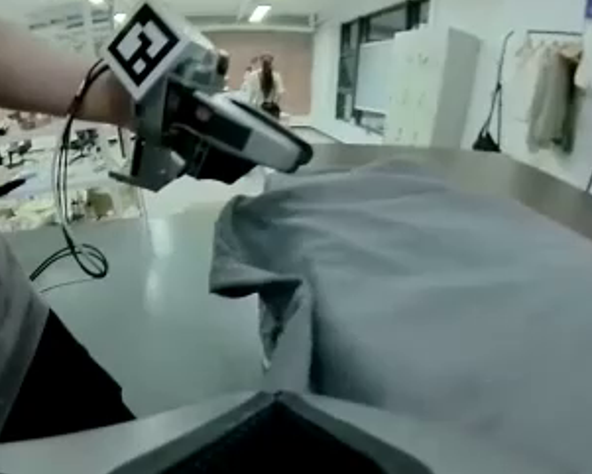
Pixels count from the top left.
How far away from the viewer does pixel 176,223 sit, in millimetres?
2313 mm or so.
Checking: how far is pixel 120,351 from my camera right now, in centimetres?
Pixel 120,351 sits about 130.0 cm away.
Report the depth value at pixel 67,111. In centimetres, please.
25.4 cm or so.
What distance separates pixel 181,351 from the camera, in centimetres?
Estimated at 134.3 cm.
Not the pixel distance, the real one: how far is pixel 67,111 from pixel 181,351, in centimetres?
I'd say 133.5 cm.
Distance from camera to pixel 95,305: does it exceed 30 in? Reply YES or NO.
YES
